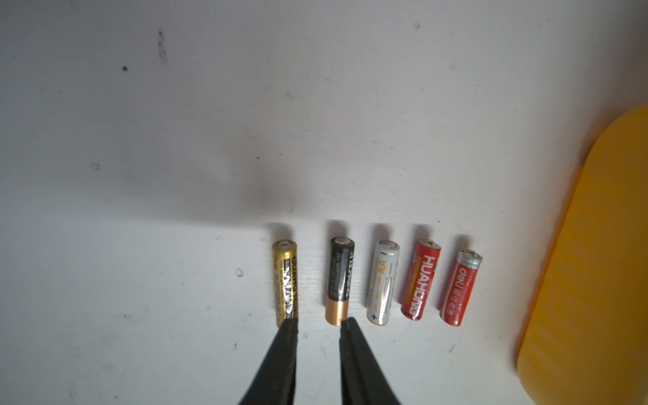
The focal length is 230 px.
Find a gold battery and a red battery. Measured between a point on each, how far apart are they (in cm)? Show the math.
Gold battery: pixel (284, 248), depth: about 12.0 cm
Red battery: pixel (426, 249), depth: about 13.5 cm
Difference in the image plane: about 8.2 cm
Depth difference = 13.5 - 12.0 = 1.5 cm
Total distance = sqrt(difference in the image plane^2 + depth difference^2) = sqrt(8.2^2 + 1.5^2) = 8.3 cm
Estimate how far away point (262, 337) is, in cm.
14.2
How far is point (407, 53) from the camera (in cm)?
11.7
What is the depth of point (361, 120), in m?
0.121
